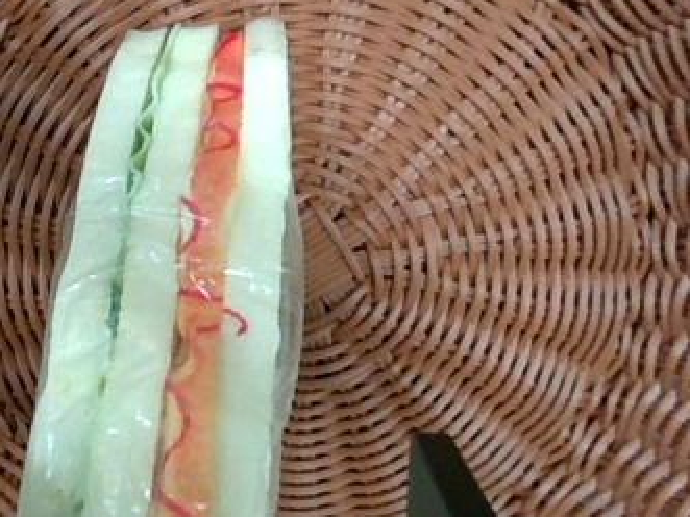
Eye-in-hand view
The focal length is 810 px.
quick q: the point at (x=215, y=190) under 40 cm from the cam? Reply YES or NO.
YES.

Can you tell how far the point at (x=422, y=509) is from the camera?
About 14.3 cm.

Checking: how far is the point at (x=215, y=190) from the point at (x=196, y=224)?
About 0.9 cm.

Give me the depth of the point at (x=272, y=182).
About 18.6 cm.

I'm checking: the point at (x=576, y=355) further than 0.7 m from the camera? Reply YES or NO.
NO.

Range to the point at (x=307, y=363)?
About 26.2 cm.

